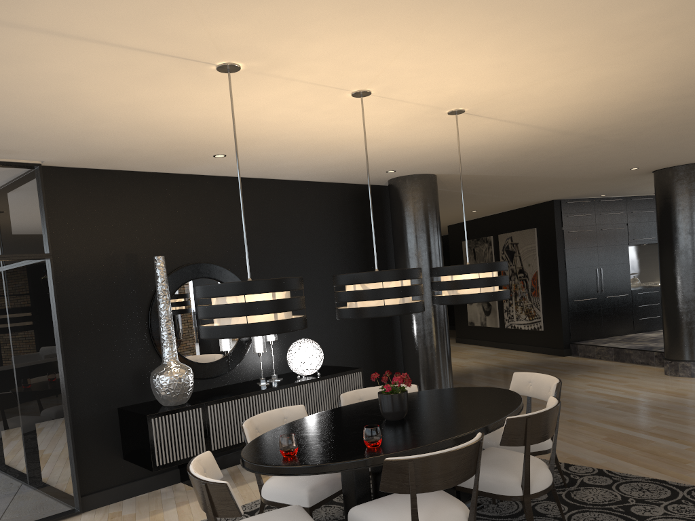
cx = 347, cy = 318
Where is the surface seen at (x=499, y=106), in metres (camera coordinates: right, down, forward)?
(1.04, -1.45, 4.10)

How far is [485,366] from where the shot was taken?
33.4 ft

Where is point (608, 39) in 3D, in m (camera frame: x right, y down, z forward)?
(1.33, -1.41, 3.04)

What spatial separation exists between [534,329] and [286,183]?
263 inches

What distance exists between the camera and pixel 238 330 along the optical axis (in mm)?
2765

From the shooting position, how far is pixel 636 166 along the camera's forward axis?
7408mm

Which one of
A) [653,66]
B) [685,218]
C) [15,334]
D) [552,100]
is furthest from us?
[685,218]

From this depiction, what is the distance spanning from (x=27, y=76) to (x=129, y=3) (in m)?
0.93

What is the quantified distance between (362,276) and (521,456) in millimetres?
1566

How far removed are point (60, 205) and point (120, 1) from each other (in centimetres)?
286

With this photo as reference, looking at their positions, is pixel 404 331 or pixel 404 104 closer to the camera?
pixel 404 104

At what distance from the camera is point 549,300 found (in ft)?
35.2

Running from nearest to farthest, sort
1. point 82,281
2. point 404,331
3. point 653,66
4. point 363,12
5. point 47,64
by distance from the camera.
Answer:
point 363,12, point 47,64, point 653,66, point 82,281, point 404,331

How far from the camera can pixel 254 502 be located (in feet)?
15.0

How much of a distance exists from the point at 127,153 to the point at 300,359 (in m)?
2.30

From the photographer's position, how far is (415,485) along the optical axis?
2784mm

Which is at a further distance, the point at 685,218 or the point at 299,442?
the point at 685,218

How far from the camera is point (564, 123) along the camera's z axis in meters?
4.79

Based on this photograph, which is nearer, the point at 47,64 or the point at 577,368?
the point at 47,64

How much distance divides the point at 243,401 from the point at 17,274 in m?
1.99

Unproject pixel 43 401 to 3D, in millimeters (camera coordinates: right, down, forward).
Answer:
(-2328, 643, 4582)

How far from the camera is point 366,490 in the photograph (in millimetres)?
3447

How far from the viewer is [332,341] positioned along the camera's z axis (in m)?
6.52
